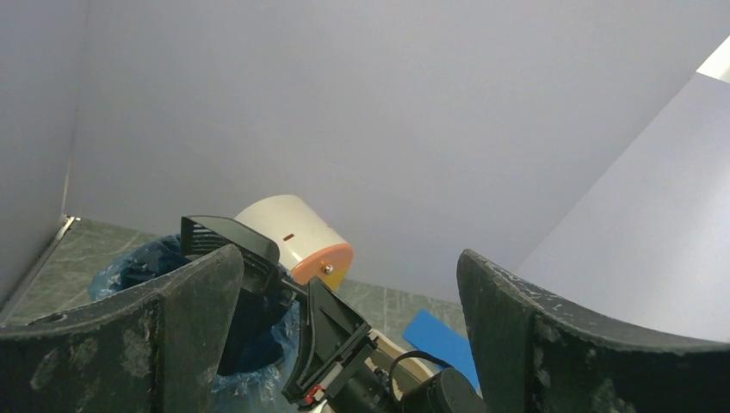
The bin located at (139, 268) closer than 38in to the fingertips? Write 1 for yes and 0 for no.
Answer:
1
